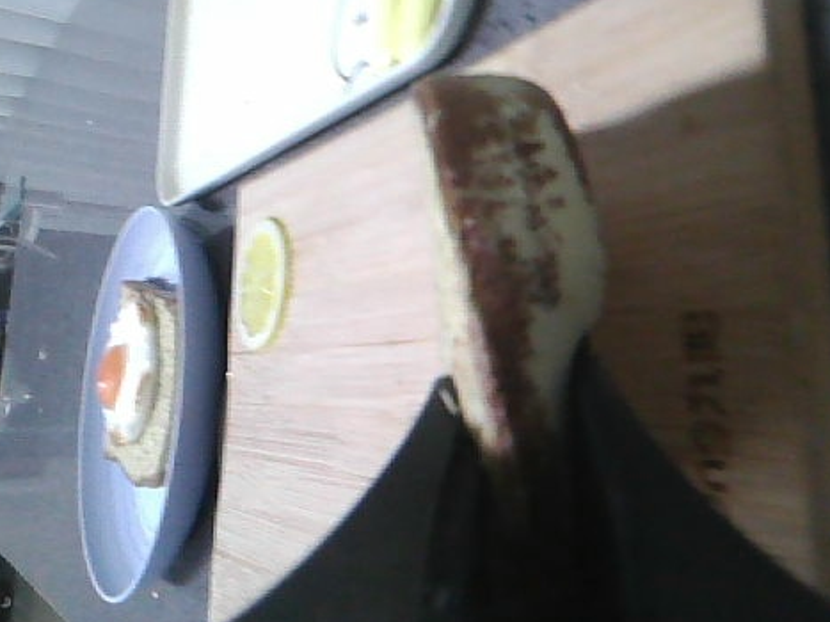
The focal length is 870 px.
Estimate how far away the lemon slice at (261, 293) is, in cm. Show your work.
Real size ≈ 5.9 cm
Edges: (256, 350), (269, 219)
Size in pixels = √((269 − 256)² + (350 − 219)²) = 132 px
Depth = focal length × real size ÷ size in pixels = 870 × 5.9 ÷ 132 = 38.9 cm
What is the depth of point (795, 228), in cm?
17.8
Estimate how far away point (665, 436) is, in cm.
19.5
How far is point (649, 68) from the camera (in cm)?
21.6
